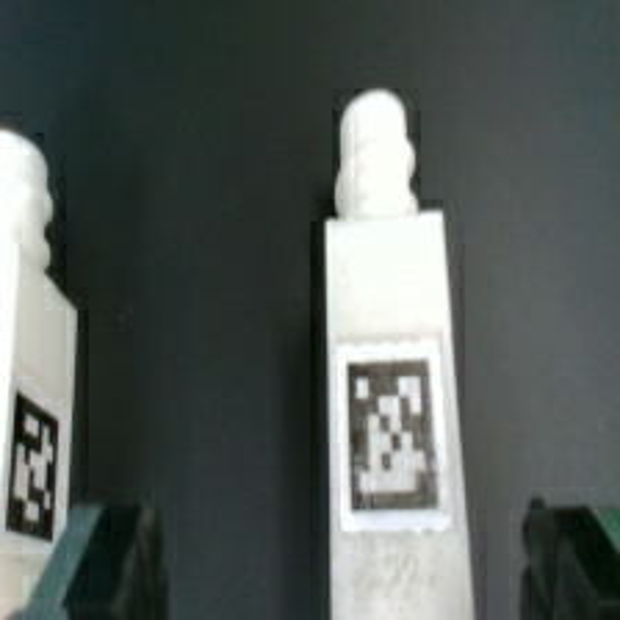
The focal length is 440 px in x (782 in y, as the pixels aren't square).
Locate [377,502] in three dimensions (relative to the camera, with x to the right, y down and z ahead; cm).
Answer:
(1.4, 2.5, 9.9)

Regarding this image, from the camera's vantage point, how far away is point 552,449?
130mm

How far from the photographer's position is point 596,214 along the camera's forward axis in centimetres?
14.5

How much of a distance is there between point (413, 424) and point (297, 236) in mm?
61

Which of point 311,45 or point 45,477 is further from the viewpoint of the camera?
point 311,45

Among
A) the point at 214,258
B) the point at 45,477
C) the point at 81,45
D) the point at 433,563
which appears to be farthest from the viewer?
the point at 81,45

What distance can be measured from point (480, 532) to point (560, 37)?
106mm

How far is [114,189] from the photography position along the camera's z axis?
6.05 inches

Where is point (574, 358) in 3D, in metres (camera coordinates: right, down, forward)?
(0.080, 0.009, 0.135)

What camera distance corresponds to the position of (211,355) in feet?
0.458

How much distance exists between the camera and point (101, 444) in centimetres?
13.5

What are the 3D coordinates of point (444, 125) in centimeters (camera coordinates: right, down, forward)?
(4.6, -3.5, 15.4)

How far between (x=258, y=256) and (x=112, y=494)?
2.39 inches

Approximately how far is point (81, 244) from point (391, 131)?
10.6cm

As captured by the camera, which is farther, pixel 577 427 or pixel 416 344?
pixel 577 427

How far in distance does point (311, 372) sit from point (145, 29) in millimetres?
100

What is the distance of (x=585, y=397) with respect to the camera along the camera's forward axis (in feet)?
0.435

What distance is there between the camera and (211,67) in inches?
6.41

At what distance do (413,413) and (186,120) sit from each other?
10.3 centimetres

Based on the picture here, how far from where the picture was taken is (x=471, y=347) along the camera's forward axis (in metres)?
0.137

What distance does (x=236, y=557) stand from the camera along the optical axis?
12.6 cm

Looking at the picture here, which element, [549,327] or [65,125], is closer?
[549,327]

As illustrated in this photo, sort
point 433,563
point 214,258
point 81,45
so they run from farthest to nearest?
point 81,45, point 214,258, point 433,563
